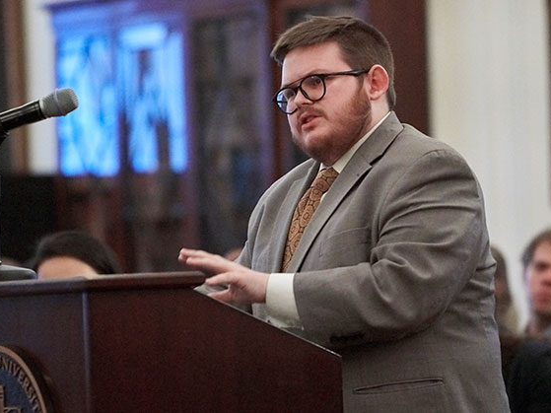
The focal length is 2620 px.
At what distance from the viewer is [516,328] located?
11.8 meters

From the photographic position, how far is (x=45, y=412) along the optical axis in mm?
4527

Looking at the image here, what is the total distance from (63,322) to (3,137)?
110 centimetres

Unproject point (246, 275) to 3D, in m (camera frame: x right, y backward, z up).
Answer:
(-0.06, -5.16, -0.14)

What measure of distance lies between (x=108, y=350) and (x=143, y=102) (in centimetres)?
1541

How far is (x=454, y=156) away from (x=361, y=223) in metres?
0.25

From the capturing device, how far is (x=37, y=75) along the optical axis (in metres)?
21.7

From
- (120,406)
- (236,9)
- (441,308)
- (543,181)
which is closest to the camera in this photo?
(120,406)

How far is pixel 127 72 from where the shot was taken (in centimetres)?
1989

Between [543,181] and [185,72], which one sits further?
[185,72]

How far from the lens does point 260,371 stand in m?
4.81

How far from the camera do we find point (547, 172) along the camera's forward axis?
15.7 m

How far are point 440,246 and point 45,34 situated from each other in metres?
16.6

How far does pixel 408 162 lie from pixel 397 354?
458 mm

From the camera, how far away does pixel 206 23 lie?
19.0 m

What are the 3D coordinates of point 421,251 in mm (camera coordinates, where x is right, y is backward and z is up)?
(293, -5274, -91)

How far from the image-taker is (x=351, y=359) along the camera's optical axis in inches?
214

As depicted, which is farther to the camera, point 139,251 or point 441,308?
point 139,251

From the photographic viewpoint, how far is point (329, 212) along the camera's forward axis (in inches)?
227

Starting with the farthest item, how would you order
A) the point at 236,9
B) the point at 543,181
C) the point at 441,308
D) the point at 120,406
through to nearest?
1. the point at 236,9
2. the point at 543,181
3. the point at 441,308
4. the point at 120,406

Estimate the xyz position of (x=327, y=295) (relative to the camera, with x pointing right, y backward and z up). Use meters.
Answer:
(0.10, -5.22, -0.18)

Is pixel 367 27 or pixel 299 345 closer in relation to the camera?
pixel 299 345

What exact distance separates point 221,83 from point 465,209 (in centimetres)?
1350
